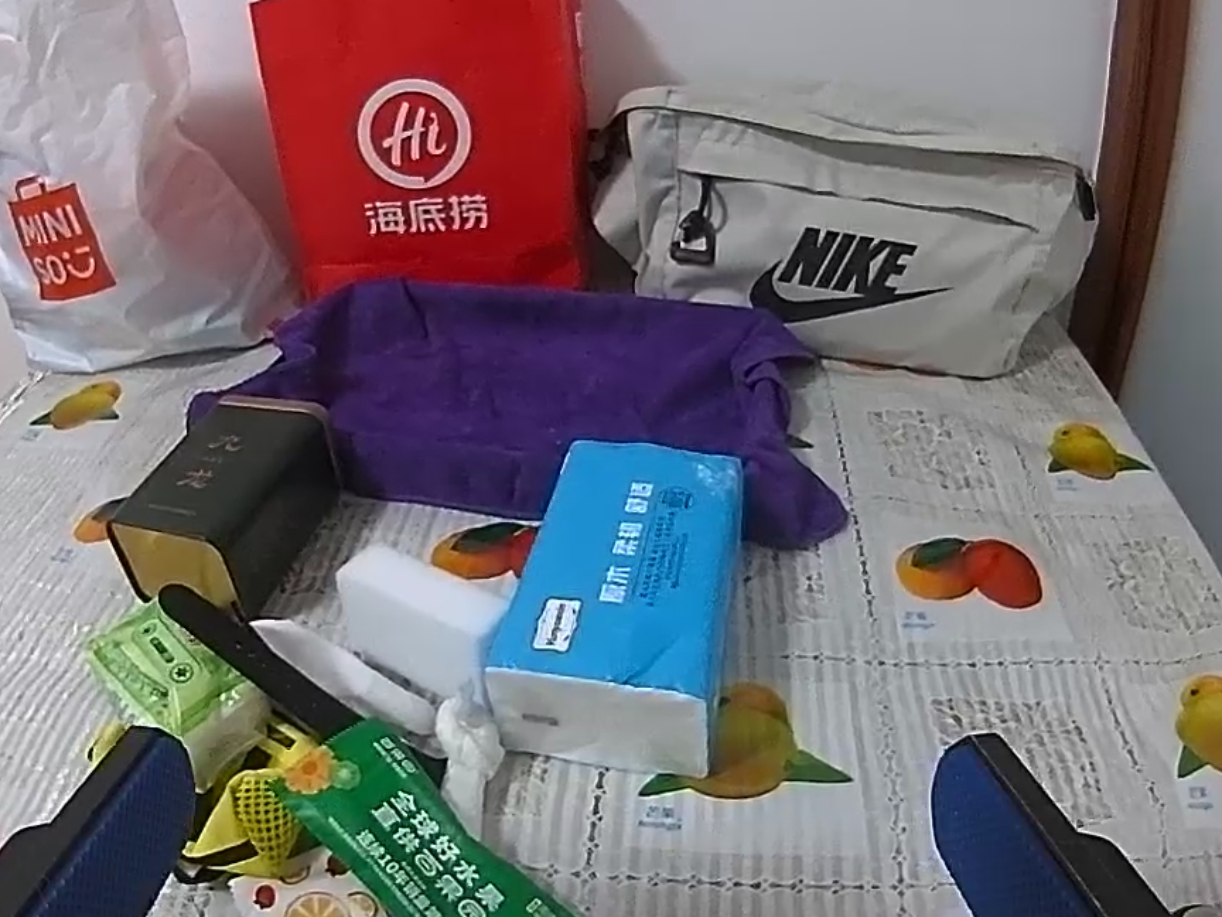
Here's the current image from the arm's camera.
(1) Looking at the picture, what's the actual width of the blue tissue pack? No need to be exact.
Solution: 88 mm
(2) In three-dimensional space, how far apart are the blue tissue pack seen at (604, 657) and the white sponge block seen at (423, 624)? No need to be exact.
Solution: 85 mm
